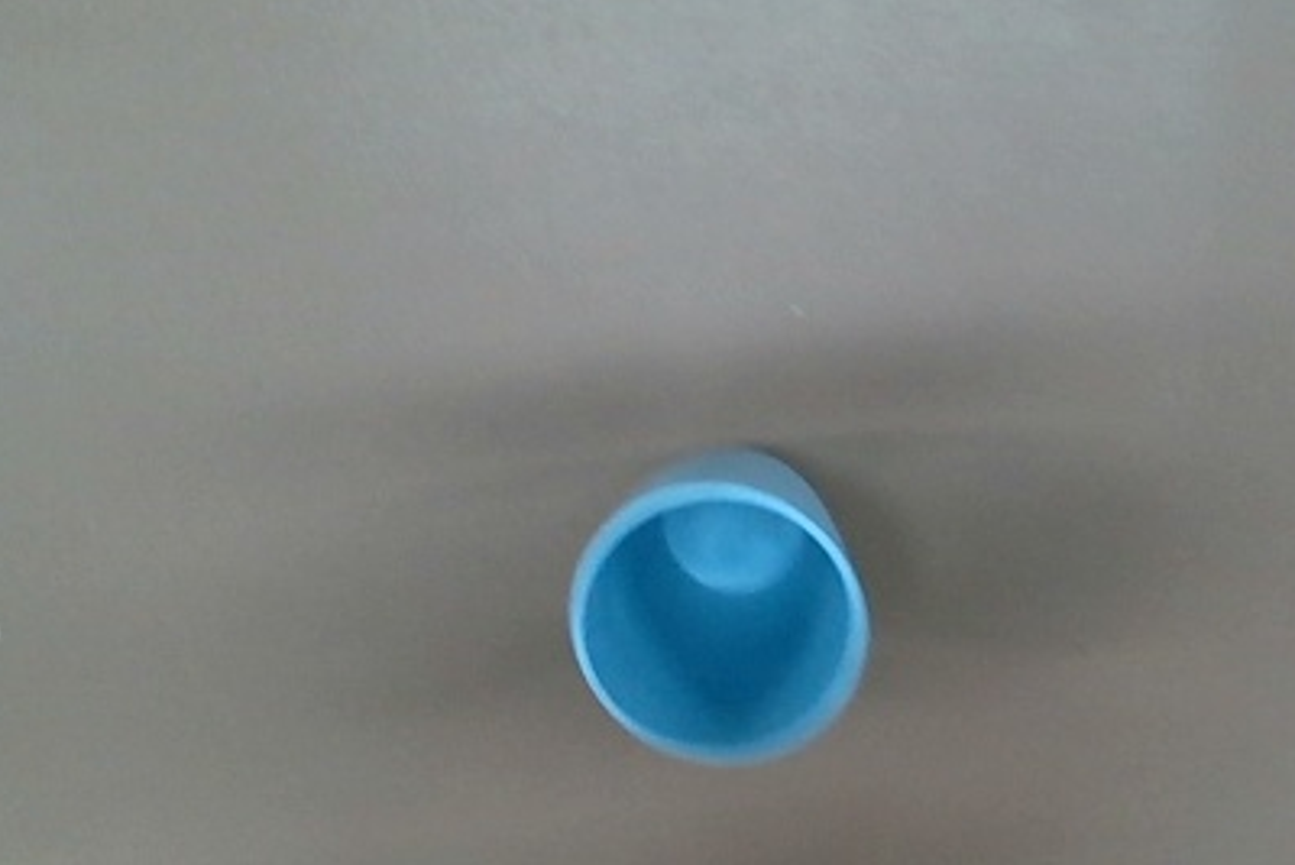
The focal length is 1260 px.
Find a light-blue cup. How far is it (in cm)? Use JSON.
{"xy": [713, 607], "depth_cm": 43.6}
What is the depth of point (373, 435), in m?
0.428
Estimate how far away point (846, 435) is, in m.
0.426
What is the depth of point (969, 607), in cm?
44.6
